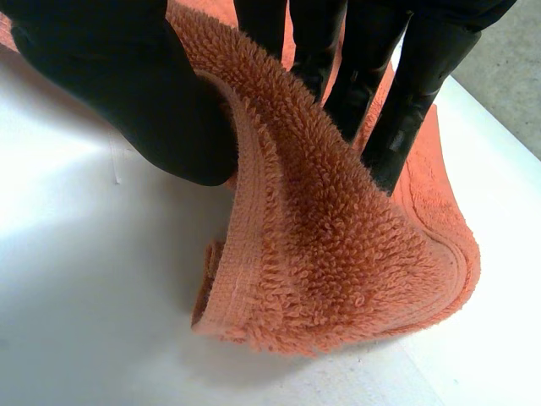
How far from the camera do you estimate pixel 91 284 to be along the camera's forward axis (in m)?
0.150

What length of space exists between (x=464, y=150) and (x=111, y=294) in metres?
0.425

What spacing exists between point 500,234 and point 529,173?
0.654 ft

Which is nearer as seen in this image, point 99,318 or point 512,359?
point 99,318

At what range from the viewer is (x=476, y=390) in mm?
221

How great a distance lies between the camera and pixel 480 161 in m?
0.419

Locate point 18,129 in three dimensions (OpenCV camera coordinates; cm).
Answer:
(-13.2, -3.7, 17.4)

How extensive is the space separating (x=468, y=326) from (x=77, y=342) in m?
0.258

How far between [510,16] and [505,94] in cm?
11.5

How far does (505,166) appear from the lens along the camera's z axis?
0.443m

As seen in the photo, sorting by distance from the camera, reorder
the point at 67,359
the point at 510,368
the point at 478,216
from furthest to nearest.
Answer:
the point at 478,216 → the point at 510,368 → the point at 67,359

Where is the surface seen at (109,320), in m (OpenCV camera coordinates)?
(-0.070, 0.053, 0.146)

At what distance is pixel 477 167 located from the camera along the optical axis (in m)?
0.402

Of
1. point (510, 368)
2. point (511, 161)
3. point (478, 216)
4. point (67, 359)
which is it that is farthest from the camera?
point (511, 161)

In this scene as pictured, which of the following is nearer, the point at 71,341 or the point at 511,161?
the point at 71,341

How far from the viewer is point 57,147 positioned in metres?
0.177

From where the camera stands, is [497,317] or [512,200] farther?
[512,200]

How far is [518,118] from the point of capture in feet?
1.748

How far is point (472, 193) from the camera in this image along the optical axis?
1.191 feet

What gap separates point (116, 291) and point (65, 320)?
0.073ft

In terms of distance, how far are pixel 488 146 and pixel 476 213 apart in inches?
6.66

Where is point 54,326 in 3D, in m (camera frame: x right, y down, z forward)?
(-0.089, 0.053, 0.138)

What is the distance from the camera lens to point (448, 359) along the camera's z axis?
0.732ft
